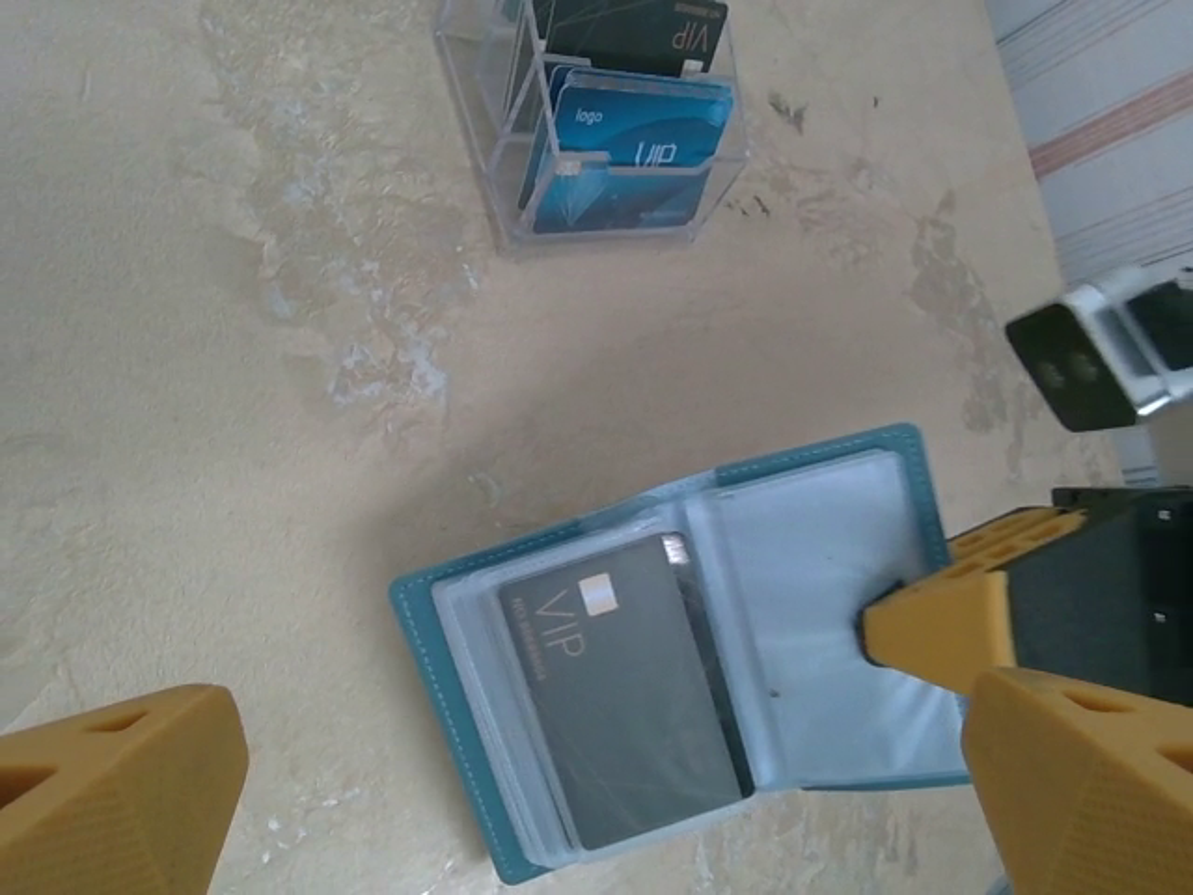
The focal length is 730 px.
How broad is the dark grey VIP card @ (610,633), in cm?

Approx. 5.3 cm.

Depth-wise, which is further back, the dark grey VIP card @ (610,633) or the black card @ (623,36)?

The black card.

